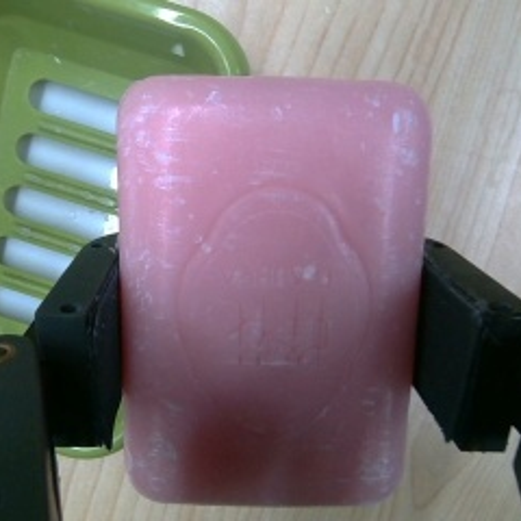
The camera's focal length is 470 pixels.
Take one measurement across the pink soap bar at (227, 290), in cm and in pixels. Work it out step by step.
Physical size ≈ 4.3 cm
Edges: (121, 288), (416, 295)
Size in pixels = √((416 − 121)² + (295 − 288)²) = 295 px
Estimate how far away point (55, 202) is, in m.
0.14
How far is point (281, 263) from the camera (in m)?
0.06
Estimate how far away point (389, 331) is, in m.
0.07
